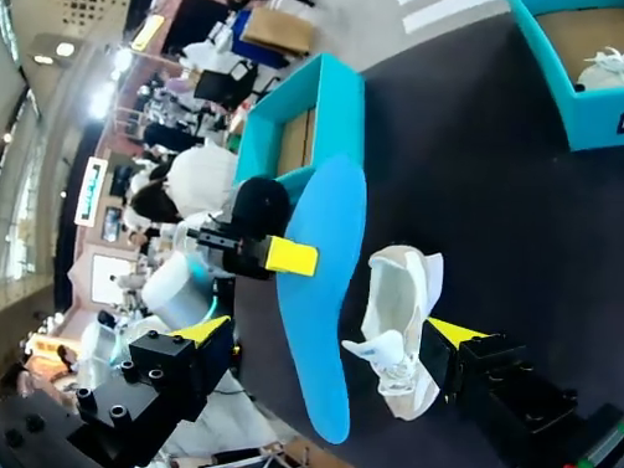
Operator: Report the depth value at the spot at pixel (429, 359).
Robot: 0.10 metres
Operator: Is distance camera to the spot at pixel (393, 273) smaller than 0.15 metres?
Robot: no
Operator: In the actual world, the spot at pixel (429, 359) is how far from the spot at pixel (393, 273)?
Robot: 0.27 metres
Operator: Find the depth of the spot at pixel (163, 68).
Robot: 4.18 metres
Operator: how far apart the spot at pixel (418, 126) and the spot at pixel (163, 68)
Robot: 6.13 metres
Operator: For this image, determine the depth of the spot at pixel (199, 24).
Robot: 3.85 metres
Operator: Compute the norm of the vector from the spot at pixel (199, 24) to the spot at pixel (187, 24).
Robot: 0.25 metres
